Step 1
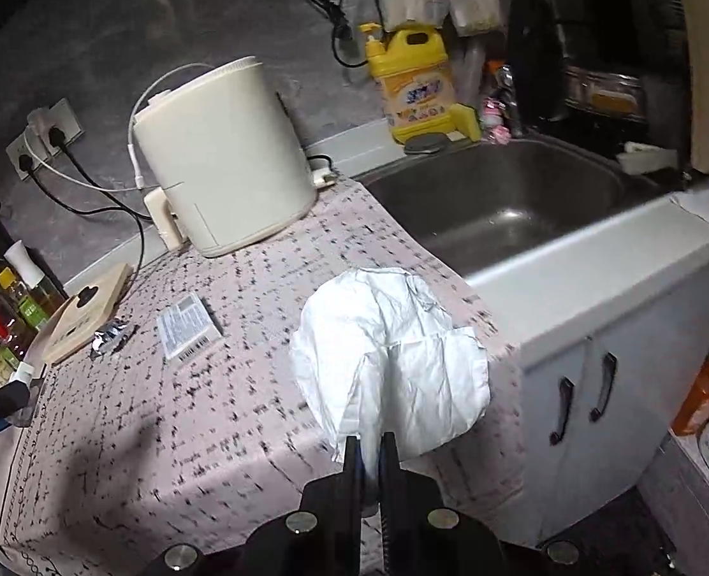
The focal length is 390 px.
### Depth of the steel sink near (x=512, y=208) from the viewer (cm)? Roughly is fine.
66 centimeters

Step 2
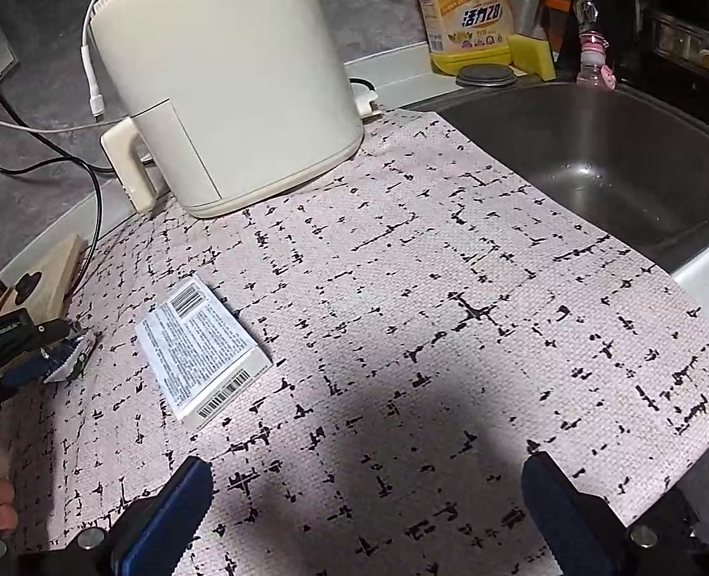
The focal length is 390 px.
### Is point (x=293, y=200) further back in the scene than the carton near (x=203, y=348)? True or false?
True

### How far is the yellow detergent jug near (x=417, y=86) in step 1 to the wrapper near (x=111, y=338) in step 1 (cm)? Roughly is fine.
64 centimeters

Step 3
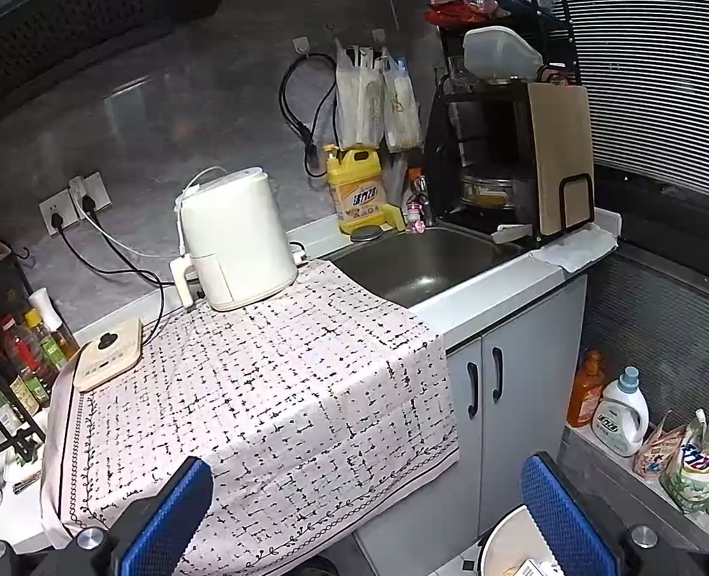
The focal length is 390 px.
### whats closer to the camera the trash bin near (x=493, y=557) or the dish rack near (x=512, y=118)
The trash bin

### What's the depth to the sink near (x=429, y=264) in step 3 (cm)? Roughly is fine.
100 centimeters

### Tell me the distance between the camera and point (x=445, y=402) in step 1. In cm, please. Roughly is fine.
13 centimeters

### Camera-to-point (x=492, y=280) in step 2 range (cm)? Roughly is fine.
23 centimeters

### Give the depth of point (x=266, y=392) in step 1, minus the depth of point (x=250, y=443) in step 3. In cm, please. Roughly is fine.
-15 centimeters

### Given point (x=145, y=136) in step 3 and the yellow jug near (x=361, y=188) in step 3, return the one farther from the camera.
The yellow jug near (x=361, y=188) in step 3

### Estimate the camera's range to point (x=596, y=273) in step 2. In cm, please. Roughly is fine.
20 centimeters

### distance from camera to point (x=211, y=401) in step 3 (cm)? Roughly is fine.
55 centimeters

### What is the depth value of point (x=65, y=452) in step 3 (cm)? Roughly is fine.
50 centimeters

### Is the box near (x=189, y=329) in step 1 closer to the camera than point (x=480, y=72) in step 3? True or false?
True

